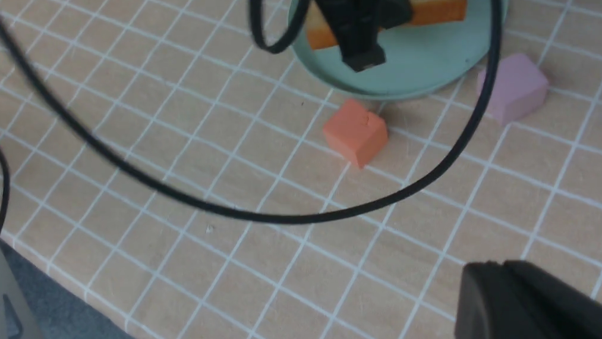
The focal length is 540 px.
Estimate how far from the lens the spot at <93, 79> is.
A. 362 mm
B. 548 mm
B
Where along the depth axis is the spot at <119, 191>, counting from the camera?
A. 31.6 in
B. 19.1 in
B
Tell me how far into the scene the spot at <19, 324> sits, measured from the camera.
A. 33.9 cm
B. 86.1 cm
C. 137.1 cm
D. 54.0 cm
D
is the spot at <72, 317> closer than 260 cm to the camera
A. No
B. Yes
B
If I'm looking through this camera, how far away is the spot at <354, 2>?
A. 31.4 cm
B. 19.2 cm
A
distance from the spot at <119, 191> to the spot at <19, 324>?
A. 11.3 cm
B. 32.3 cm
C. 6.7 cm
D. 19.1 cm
D
